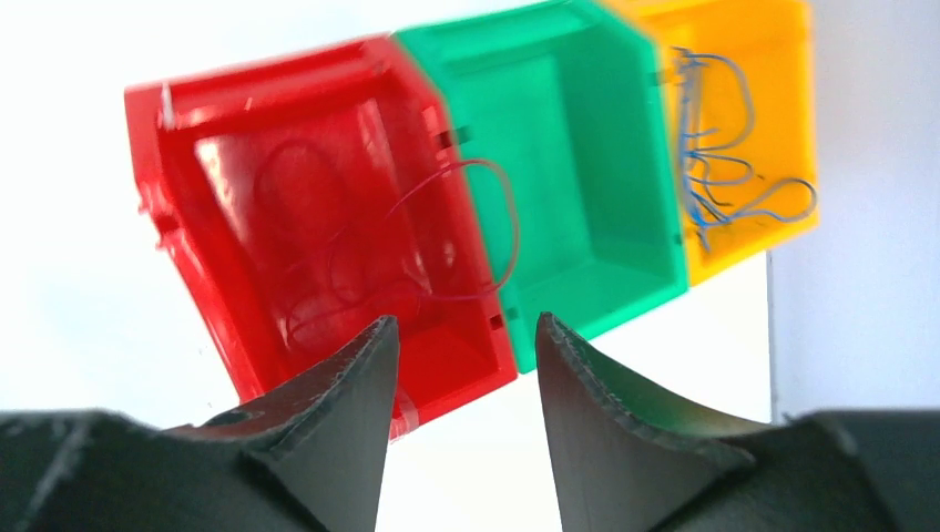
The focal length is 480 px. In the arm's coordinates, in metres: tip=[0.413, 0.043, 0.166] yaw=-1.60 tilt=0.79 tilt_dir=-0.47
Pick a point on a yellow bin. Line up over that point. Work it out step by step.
Yellow bin: at (748, 32)
Going straight down, the gripper lands at: (371, 259)
Gap right in the picture ≈ 0.233 m
Gap up in the picture ≈ 0.137 m
Picture right, in the arm's axes = (cos(yaw), sin(yaw)) = (cos(-1.60), sin(-1.60)) = (-0.029, -1.000)
Picture up, in the arm's axes = (-sin(yaw), cos(yaw)) = (1.000, -0.029)
Move = gap right · picture right + gap up · picture up = 0.233 · (-0.029, -1.000) + 0.137 · (1.000, -0.029) = (0.130, -0.237) m
Goal = tip + move = (0.413, 0.043) + (0.130, -0.237) = (0.543, -0.194) m
Length of the move = √(0.130² + (-0.237)²) = 0.270 m
Already lined up (within 0.02 m)? 0.270 ≥ 0.02, so no
